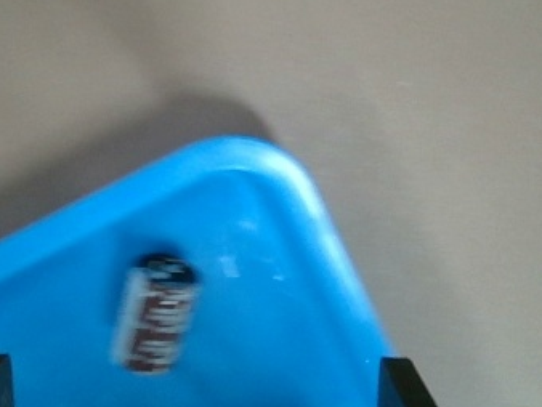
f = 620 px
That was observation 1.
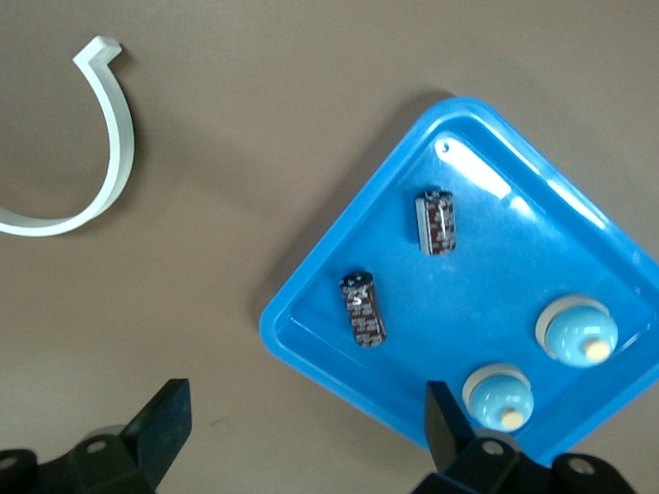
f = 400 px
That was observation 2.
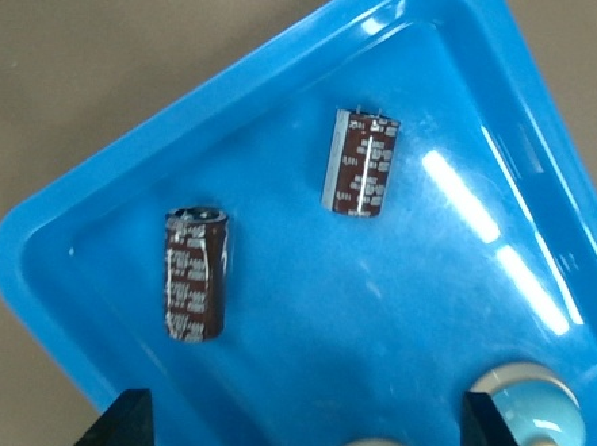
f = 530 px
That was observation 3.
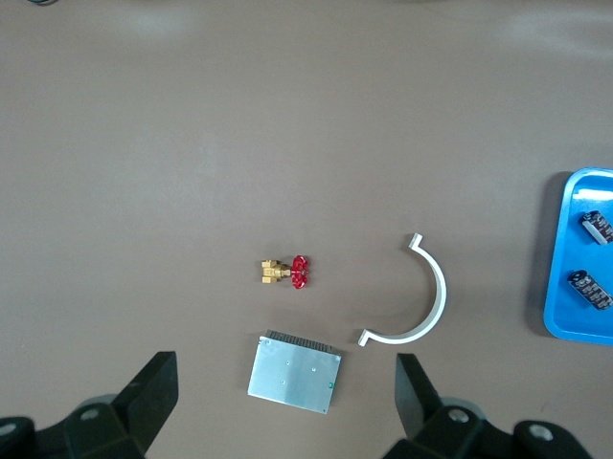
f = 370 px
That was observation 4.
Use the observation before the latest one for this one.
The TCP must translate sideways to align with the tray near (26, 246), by 13.3 centimetres left.
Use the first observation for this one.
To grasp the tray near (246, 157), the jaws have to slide right.
